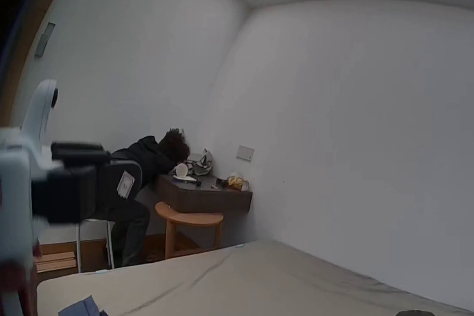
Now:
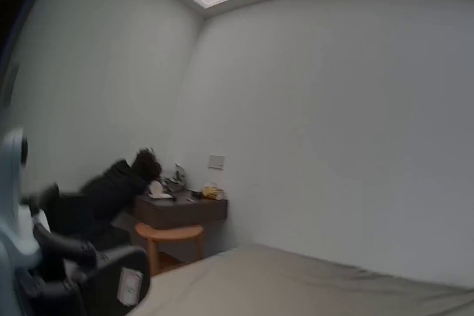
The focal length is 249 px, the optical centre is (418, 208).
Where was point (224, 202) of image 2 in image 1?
[248, 194]
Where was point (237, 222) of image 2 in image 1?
[258, 216]
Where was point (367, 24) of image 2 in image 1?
[411, 35]
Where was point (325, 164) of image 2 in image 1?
[355, 171]
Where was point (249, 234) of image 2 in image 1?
[269, 229]
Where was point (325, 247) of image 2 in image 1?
[344, 254]
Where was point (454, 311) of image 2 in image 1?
out of view
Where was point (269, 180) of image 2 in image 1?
[297, 180]
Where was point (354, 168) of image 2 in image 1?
[384, 179]
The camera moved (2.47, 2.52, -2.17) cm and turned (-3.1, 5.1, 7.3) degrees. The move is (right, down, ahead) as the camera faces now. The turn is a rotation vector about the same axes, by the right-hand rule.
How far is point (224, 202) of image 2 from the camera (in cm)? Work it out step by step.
Same point in image 1: (248, 194)
Lens distortion: too large to triangulate
Depth ≈ 139.2 cm
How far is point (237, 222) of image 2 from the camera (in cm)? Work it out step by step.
Same point in image 1: (258, 216)
Lens distortion: too large to triangulate
Depth ≈ 143.2 cm
